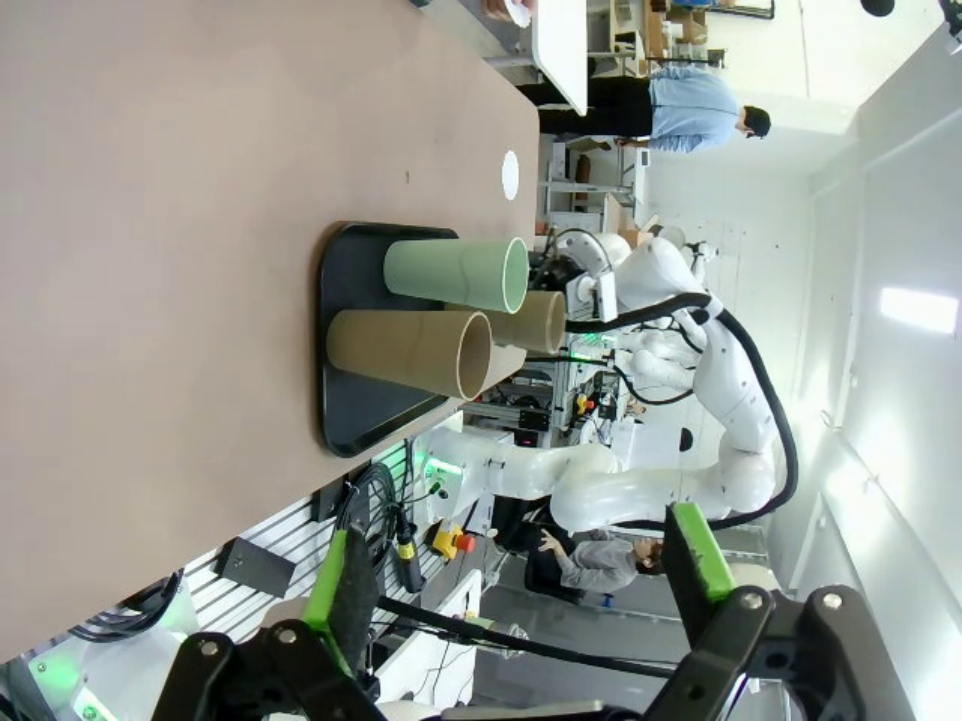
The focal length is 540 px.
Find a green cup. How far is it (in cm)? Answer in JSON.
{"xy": [478, 274], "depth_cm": 58.4}
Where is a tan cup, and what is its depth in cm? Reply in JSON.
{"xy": [436, 352], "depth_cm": 49.8}
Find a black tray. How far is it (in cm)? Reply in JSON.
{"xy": [363, 409], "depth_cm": 64.1}
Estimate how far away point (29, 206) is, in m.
0.241
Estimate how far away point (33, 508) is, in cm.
26.4
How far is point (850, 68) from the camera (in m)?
3.659
